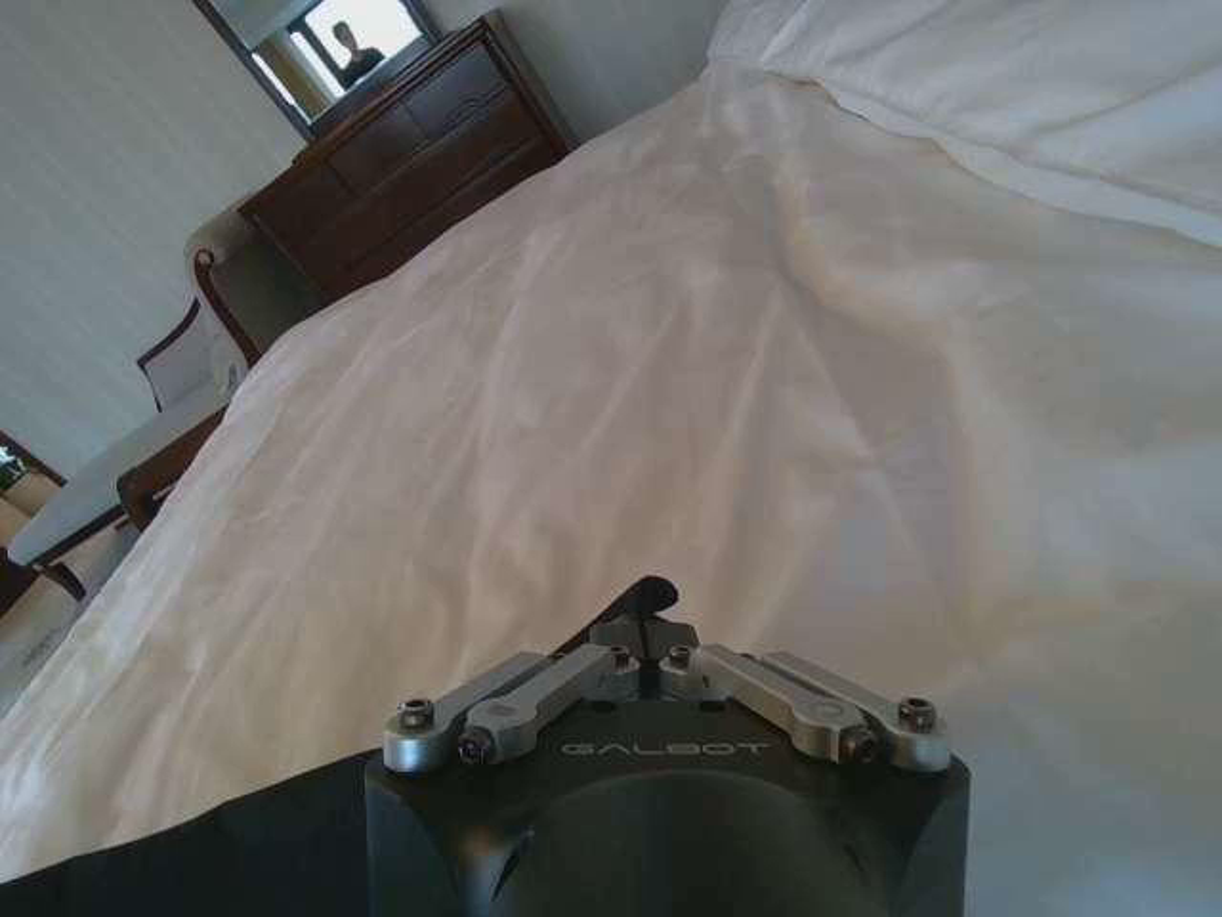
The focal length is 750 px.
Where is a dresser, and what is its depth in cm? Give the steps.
Position in the image: (464, 125)
Endpoints: (278, 248), (533, 78)
Apparent span = √((533 - 278)² + (248 - 78)²) = 306 px
True span ≈ 115.2 cm
Depth = focal length × true span / apparent span = 750 × 115.2 / 306 = 282.4 cm
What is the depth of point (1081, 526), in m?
0.265
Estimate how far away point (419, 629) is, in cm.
45.7
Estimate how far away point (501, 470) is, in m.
0.533
